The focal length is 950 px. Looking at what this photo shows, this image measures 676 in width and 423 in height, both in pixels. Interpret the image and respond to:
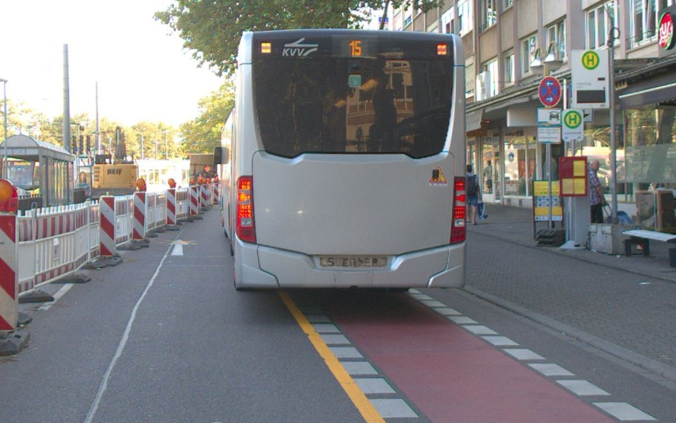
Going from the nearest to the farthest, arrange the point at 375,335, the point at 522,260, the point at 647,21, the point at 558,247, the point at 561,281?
1. the point at 375,335
2. the point at 561,281
3. the point at 522,260
4. the point at 558,247
5. the point at 647,21

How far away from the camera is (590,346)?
911cm

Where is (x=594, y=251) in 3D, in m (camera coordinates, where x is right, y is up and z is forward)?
(4.75, -0.71, 18.08)

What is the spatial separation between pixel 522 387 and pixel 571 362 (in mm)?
1197

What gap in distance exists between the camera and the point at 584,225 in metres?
19.1

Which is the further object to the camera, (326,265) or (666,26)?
(666,26)

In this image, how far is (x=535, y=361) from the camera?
828cm

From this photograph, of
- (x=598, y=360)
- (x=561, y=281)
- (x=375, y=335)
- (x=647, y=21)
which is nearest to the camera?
(x=598, y=360)

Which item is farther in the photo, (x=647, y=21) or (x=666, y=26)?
(x=647, y=21)

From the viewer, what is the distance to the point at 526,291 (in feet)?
43.1

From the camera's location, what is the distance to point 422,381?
7345 mm

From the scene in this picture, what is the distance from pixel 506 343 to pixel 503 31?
2993 centimetres

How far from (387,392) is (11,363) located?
3.28 metres

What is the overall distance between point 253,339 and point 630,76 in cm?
1330

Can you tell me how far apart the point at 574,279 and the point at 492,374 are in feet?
22.6

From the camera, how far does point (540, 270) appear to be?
51.5 feet

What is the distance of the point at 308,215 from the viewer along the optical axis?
32.3 feet

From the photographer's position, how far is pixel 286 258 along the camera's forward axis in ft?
32.3

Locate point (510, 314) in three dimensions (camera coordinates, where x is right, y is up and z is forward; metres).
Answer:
(1.99, -1.12, 11.24)

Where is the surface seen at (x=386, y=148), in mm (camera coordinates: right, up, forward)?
(493, 621, 9886)

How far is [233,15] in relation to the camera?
116ft

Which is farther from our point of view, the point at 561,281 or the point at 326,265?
the point at 561,281

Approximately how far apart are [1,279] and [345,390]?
11.5ft
